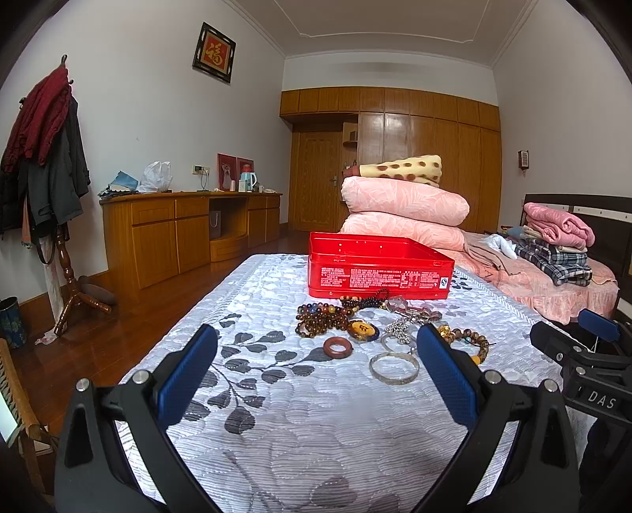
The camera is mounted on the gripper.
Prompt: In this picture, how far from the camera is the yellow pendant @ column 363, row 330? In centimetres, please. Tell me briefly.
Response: 26.9 cm from the camera.

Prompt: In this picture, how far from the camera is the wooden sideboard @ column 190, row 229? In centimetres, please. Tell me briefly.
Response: 166.6 cm from the camera.

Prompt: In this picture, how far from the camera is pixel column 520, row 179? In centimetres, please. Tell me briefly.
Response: 226.2 cm from the camera.

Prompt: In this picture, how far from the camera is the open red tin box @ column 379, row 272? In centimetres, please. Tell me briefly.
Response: 36.2 cm from the camera.

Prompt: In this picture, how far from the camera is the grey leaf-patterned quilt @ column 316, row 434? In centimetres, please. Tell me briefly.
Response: 13.4 cm from the camera.

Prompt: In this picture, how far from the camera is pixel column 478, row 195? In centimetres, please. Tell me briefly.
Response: 300.7 cm from the camera.

